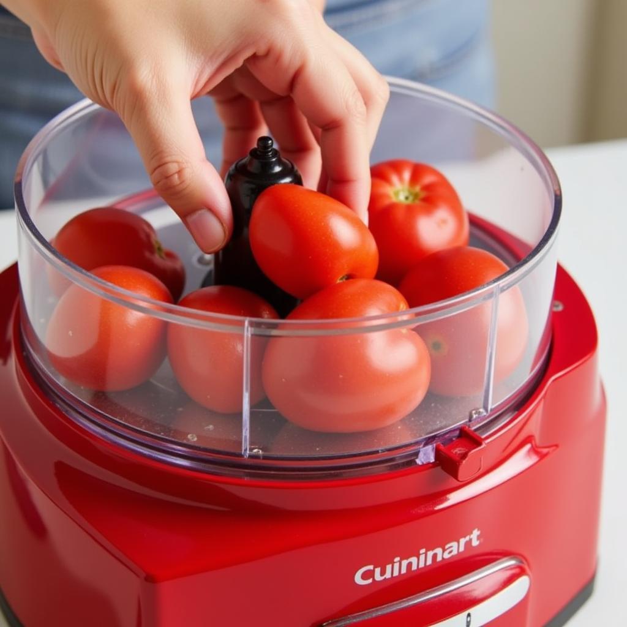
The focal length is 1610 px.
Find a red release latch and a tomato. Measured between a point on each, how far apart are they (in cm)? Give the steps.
Red release latch: at (462, 455), depth ≈ 60.5 cm
Tomato: at (347, 363), depth ≈ 59.2 cm
Offset across the image ≈ 5.6 cm
Depth offset = 60.5 − 59.2 = 1.3 cm
Total distance = √(offset across the image² + depth offset²) = √(5.6² + 1.3²) = 5.7 cm
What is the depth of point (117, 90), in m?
0.618
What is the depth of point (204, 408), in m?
0.627
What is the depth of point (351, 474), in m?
0.610
